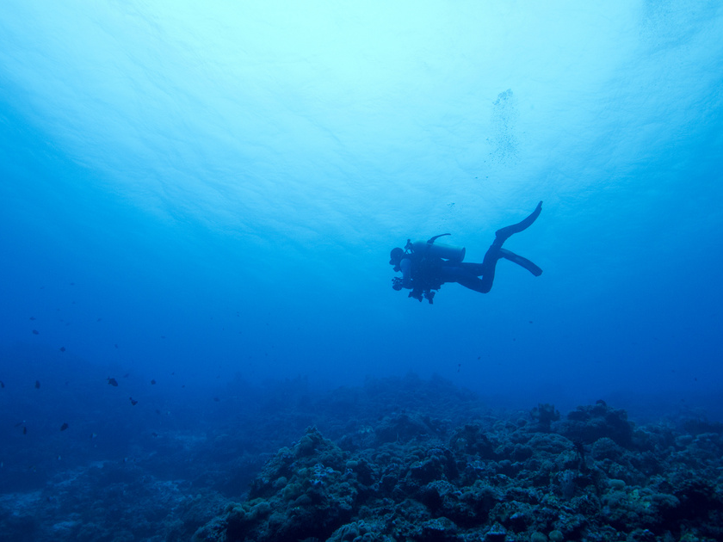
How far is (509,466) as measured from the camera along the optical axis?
659cm

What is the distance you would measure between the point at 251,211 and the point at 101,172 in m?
14.2

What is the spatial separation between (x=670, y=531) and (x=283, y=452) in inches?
227

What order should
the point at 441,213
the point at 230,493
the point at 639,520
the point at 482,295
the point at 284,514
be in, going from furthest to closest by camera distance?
the point at 482,295 > the point at 441,213 > the point at 230,493 > the point at 284,514 > the point at 639,520

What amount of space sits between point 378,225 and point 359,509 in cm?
3277

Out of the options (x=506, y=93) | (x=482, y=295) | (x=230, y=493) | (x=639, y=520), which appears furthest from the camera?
(x=482, y=295)

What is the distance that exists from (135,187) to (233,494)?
3249 centimetres

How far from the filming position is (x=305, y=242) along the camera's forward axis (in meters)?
42.1

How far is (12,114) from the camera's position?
2653 centimetres

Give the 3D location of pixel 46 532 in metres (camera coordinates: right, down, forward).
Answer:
(-10.20, 8.44, 11.00)

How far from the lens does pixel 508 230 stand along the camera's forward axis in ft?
37.1

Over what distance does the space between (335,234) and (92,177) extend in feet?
81.2

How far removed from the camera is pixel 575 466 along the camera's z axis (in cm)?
565

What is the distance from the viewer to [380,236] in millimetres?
39083

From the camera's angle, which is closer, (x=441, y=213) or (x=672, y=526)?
(x=672, y=526)

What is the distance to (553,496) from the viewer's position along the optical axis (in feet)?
14.0

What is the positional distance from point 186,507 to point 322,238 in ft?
103

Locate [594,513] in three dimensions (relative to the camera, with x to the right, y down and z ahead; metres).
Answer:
(2.46, 2.58, 4.04)

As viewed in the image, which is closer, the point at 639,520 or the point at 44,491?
the point at 639,520

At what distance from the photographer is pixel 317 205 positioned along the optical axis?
33.7 metres

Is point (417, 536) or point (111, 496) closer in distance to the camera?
point (417, 536)

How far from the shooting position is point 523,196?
30.9m

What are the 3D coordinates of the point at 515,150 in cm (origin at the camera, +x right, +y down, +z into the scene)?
(1061, -848, 2590)
